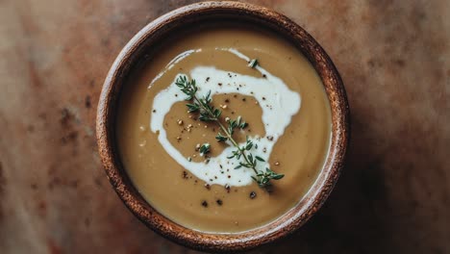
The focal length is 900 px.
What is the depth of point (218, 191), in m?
0.44
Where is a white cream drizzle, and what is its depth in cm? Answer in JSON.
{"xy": [249, 87], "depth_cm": 43.9}
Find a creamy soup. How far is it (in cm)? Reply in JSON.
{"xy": [193, 141], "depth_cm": 43.7}
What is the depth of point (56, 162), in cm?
49.1
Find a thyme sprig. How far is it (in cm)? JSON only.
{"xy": [226, 131], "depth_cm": 43.4}
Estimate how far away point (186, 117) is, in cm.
43.8
